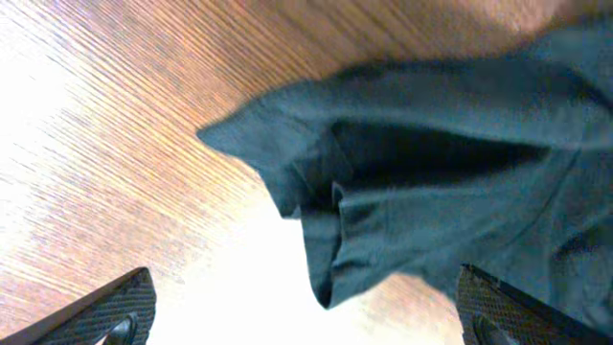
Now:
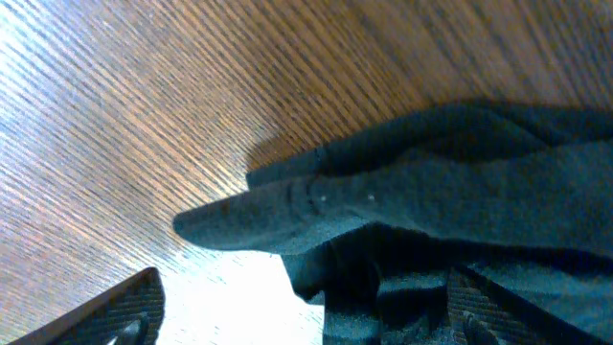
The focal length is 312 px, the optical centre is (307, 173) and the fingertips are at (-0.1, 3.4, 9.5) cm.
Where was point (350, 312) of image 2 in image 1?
[318, 217]
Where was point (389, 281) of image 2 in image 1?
[349, 197]
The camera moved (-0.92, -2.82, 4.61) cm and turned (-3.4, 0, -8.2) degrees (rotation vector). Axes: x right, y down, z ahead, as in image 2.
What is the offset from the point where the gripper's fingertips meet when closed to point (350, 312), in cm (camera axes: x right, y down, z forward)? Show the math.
In image 1: (318, 217)
Lens distortion: small
Corrected for the turn = (318, 217) rotated by (3.4, 0, 8.2) degrees = (313, 199)
Parallax in y = 199 - 312 = -113 px
Pixels from centre = 199 - 173 = 26 px
Depth = (focal length * move down - pixels from centre * move ahead) / parallax = (312 * (-2.82) - 26 * 4.61) / (-113) = (-879.84 - 119.86) / (-113) = -999.7 / (-113) = 8.8 cm
Right of the camera = (x - centre x) * depth / focal length = (350 - 307) * 8.8 / 312 = 1.2 cm
Down from the camera = (y - centre y) * depth / focal length = (312 - 173) * 8.8 / 312 = 3.9 cm
Offset = (right, down, depth) - fingertips = (1.2, 3.9, 8.8) - (-0.1, 3.4, 9.5) = (1.3, 0.5, -0.7) cm
Between the fingers? yes
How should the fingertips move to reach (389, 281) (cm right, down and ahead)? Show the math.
In image 1: (349, 197)
Lens distortion: small
Corrected for the turn = (349, 197) rotated by (3.4, 0, 8.2) degrees = (346, 184)
Parallax in y = 184 - 281 = -97 px
Pixels from centre = 184 - 173 = 11 px
Depth = (focal length * move down - pixels from centre * move ahead) / parallax = (312 * (-2.82) - 11 * 4.61) / (-97) = (-879.84 - 50.71) / (-97) = -930.55 / (-97) = 9.6 cm
Right of the camera = (x - centre x) * depth / focal length = (389 - 307) * 9.6 / 312 = 2.5 cm
Down from the camera = (y - centre y) * depth / focal length = (281 - 173) * 9.6 / 312 = 3.3 cm
Offset = (right, down, depth) - fingertips = (2.5, 3.3, 9.6) - (-0.1, 3.4, 9.5) = (2.6, -0.1, 0.1) cm
Between the fingers? maybe
